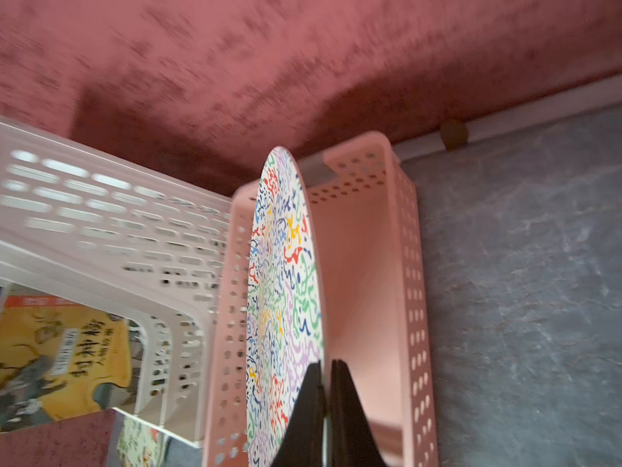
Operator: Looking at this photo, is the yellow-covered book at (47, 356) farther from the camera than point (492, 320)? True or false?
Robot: true
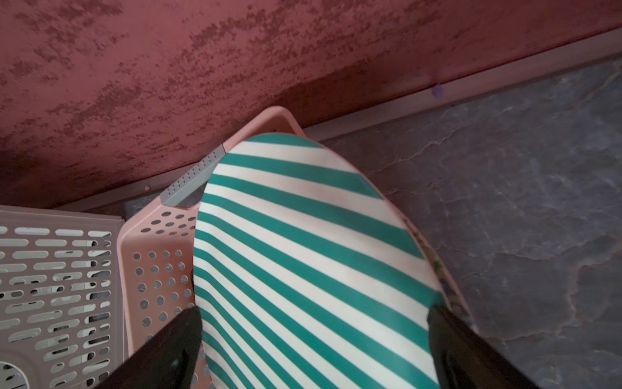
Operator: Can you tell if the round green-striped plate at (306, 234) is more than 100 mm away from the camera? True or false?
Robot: true
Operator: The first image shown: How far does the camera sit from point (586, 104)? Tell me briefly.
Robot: Roughly 195 mm.
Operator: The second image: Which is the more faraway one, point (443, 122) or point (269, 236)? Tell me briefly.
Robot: That would be point (443, 122).
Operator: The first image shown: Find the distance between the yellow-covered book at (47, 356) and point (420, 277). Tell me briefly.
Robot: 460 mm or so.
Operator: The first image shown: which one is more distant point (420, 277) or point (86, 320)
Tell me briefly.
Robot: The farther one is point (86, 320).
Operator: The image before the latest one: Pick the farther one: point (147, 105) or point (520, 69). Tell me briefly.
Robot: Point (147, 105), by depth.
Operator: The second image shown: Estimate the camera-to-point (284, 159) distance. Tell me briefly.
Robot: 155 mm, roughly.
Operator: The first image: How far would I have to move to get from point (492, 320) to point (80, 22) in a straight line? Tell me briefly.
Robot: About 374 mm, straight-line.
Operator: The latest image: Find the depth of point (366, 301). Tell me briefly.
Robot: It's about 124 mm away.
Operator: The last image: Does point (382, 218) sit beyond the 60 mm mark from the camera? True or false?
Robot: true
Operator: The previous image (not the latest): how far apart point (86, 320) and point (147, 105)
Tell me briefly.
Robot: Best guess: 285 mm.
